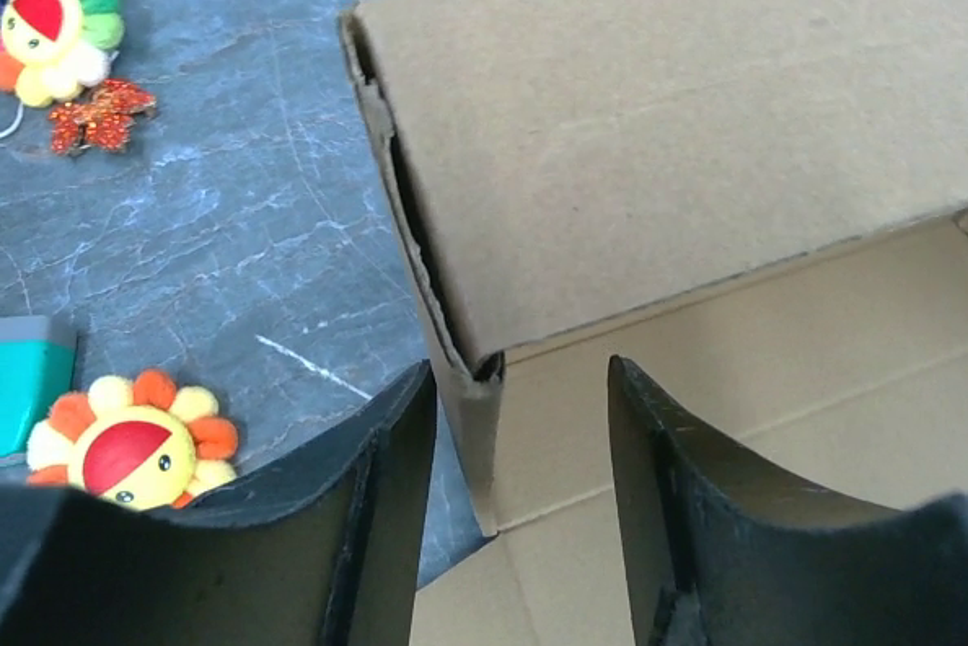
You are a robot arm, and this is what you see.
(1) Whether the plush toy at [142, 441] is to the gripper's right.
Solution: no
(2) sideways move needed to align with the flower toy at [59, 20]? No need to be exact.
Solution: left 21 centimeters
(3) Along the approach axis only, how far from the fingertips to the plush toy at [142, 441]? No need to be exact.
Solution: 2 centimeters
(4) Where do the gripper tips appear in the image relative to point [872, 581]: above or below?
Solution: above
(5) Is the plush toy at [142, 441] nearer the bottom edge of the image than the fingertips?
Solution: yes
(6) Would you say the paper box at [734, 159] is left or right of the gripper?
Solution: right
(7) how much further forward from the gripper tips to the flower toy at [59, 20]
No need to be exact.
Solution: 19 centimeters
